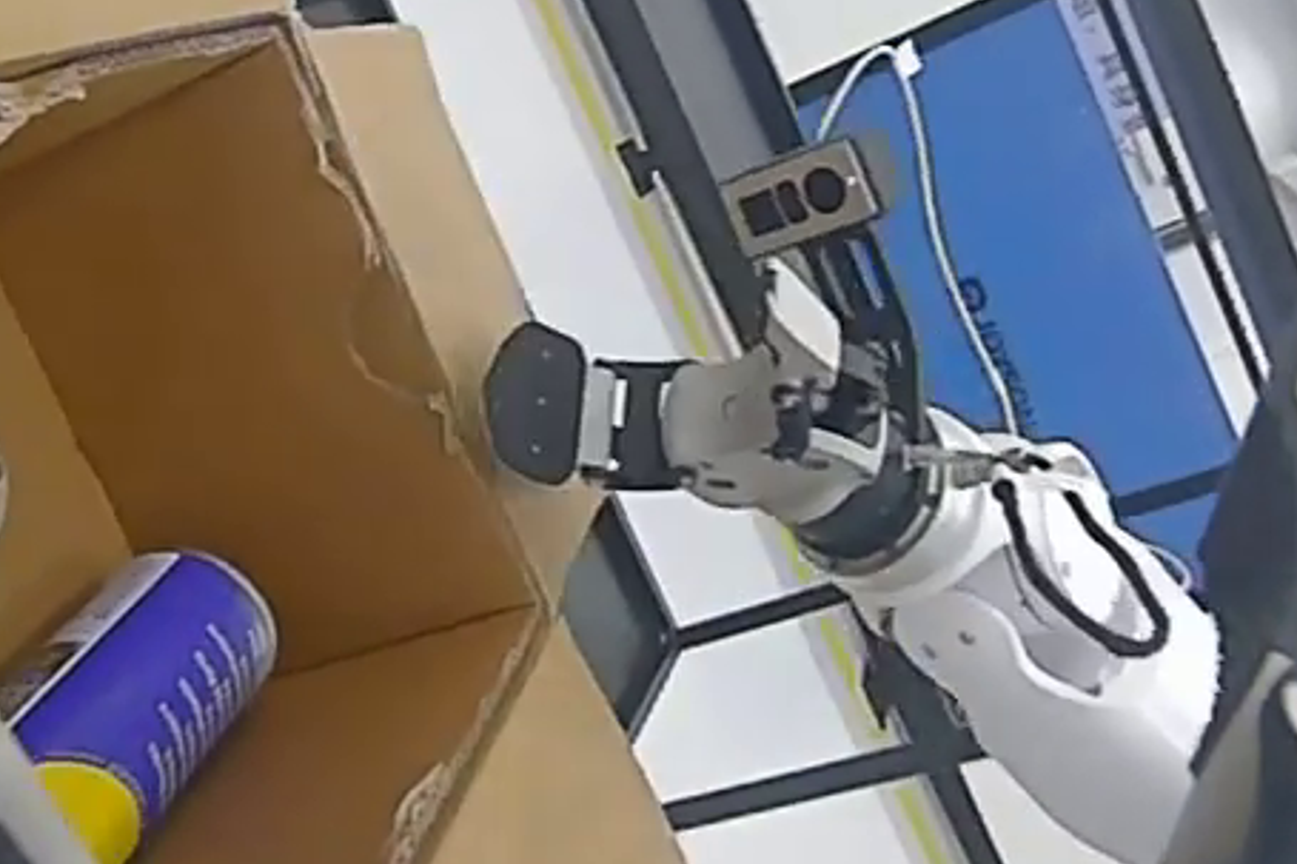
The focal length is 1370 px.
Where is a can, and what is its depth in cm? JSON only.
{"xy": [169, 654], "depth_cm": 43.4}
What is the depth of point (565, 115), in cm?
321.2
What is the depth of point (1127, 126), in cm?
311.6
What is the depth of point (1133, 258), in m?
3.083
